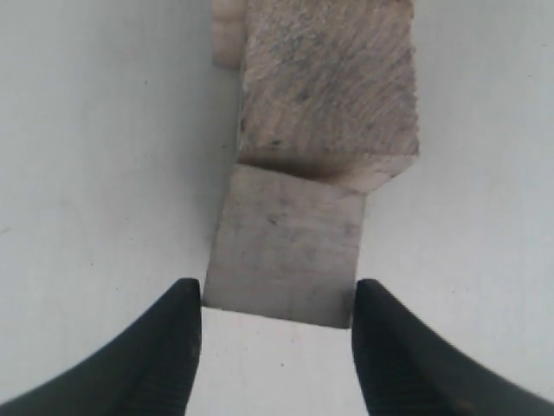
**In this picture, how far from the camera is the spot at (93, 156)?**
Somewhere near 6.1 in.

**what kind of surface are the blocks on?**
They're on a plain, light grey or off-white surface with a few small marks.

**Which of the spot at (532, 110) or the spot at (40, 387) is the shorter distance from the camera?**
That would be the spot at (40, 387).

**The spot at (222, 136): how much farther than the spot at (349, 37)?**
1.8 in behind.

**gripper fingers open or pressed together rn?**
They're open, with a clear gap between the two fingertips.

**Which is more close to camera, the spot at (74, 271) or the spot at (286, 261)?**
Pretty sure it's the spot at (286, 261).

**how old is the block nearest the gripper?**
Can't tell its age from a photo.

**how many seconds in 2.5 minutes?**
150 seconds

